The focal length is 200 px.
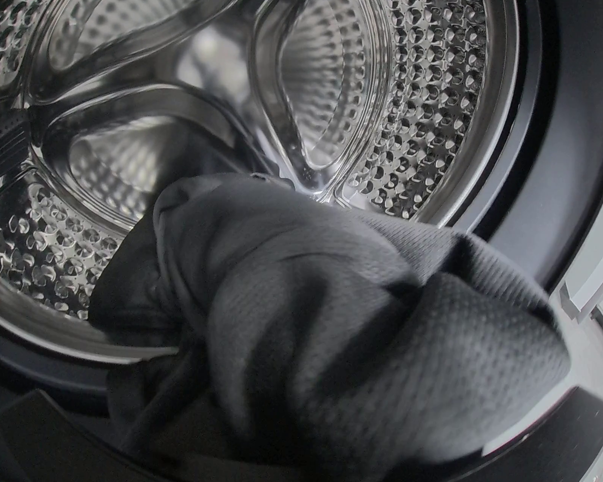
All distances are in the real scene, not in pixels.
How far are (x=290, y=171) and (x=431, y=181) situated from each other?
7.67 inches

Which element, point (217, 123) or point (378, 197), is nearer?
point (217, 123)

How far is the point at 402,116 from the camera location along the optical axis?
235 mm

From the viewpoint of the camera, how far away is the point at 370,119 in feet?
0.941

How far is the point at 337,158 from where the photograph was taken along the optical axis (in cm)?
32.5

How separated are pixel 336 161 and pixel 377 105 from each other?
0.119m

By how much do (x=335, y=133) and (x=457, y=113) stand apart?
0.197 meters

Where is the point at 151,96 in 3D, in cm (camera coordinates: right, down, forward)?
(-15.4, -14.8, 14.0)

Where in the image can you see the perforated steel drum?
[320,62]

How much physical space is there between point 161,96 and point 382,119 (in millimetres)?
304

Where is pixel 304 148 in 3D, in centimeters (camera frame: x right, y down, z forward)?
(0.4, -14.3, 28.5)

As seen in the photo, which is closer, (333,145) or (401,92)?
(401,92)

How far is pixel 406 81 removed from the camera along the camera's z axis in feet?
0.685

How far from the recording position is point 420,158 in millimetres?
223

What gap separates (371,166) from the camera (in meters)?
0.290

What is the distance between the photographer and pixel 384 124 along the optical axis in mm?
266

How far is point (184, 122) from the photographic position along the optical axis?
176mm

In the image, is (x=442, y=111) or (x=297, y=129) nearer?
(x=442, y=111)
